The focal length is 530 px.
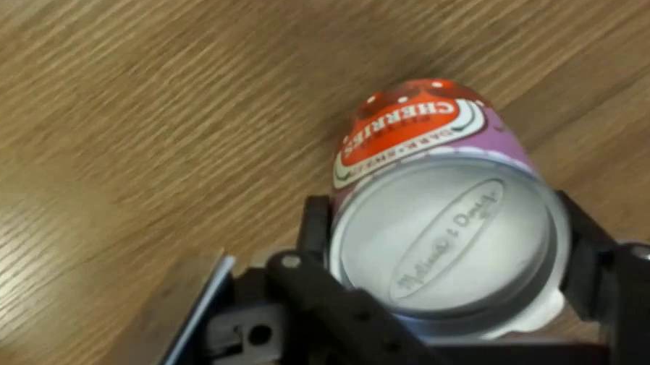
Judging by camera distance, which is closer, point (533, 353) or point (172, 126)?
point (533, 353)

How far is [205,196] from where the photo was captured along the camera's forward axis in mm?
217

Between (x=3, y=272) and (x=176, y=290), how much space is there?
15.1cm

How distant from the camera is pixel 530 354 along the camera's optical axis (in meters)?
0.094

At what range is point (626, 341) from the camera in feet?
0.287

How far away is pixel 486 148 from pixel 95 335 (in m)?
0.191

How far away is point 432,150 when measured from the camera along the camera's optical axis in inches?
5.47

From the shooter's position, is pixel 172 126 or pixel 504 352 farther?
pixel 172 126

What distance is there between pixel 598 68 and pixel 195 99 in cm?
15.8

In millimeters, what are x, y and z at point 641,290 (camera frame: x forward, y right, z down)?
(102, 62, 21)

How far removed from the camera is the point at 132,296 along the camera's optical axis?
0.767 ft

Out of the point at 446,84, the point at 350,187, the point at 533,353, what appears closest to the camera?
the point at 533,353

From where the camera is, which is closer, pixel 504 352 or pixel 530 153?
pixel 504 352

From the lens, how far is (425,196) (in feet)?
0.477

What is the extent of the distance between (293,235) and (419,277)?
0.084 meters

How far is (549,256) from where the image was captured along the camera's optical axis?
149mm

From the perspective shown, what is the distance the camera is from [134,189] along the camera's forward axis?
213 millimetres

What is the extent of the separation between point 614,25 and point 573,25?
1.6 centimetres

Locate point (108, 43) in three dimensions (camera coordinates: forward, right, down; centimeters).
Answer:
(19.1, -7.6, -4.9)

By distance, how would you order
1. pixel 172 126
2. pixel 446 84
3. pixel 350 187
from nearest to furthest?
pixel 350 187
pixel 446 84
pixel 172 126

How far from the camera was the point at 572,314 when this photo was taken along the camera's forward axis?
248 millimetres

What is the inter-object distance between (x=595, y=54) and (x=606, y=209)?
7.1cm

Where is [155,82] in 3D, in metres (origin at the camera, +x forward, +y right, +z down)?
(0.197, -0.062, -0.037)
